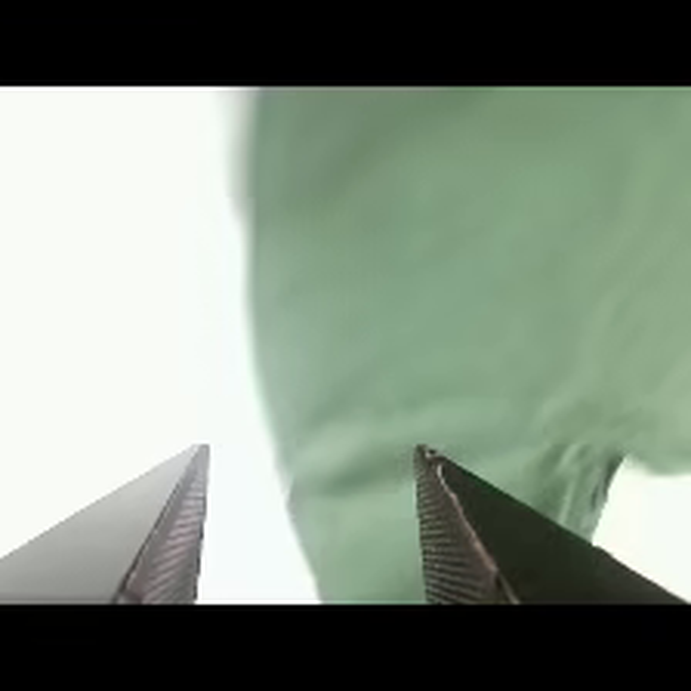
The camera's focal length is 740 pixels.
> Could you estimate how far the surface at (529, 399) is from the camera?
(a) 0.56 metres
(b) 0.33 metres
b
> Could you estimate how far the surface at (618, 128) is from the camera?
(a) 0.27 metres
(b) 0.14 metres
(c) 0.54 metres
a
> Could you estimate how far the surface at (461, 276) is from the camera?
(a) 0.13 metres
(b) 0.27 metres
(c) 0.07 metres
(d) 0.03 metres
b
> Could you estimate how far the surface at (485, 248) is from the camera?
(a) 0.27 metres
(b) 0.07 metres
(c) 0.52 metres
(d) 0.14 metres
a
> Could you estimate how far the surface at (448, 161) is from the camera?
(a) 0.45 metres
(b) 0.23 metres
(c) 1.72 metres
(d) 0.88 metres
b
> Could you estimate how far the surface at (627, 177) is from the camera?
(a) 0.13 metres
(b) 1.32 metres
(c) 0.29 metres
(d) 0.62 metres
c
